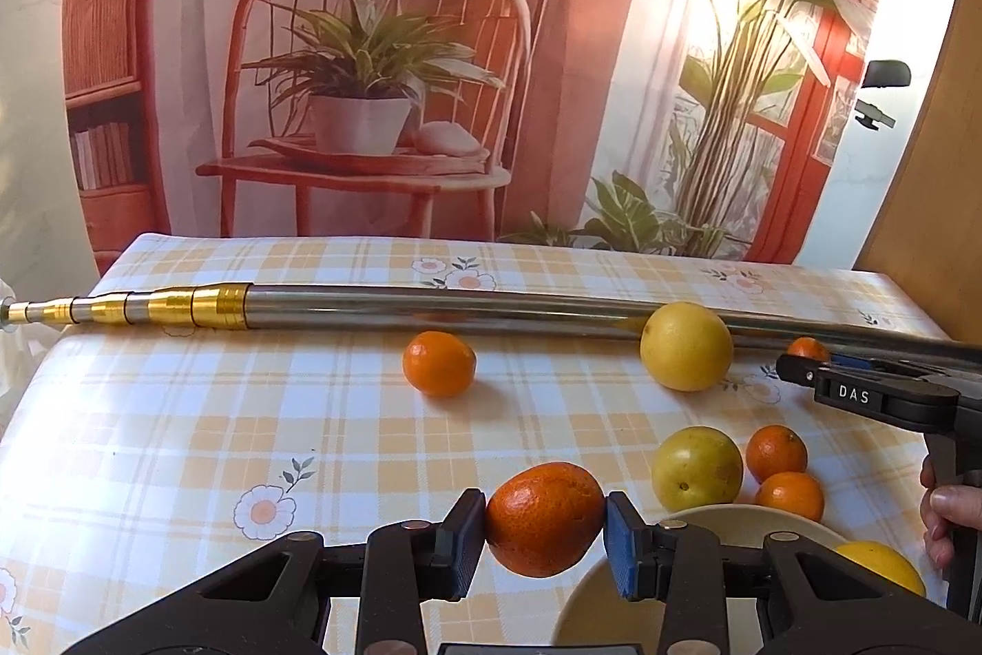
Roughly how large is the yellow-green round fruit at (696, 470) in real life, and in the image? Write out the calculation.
Actual size ≈ 3.8 cm
Opposite edges: (689, 427), (702, 505)
Size in pixels = √((702 − 689)² + (505 − 427)²) = 79 px
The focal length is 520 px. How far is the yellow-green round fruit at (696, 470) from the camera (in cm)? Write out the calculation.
Distance from the camera = focal length × actual size / size in pixels = 520 × 3.8 / 79 = 25.0 cm
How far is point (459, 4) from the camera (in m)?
0.504
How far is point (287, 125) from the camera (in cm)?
57.6
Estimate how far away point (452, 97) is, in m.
0.592
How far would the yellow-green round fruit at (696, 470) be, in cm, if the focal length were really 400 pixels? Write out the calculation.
Distance from the camera = focal length × actual size / size in pixels = 400 × 3.8 / 79 = 19.2 cm
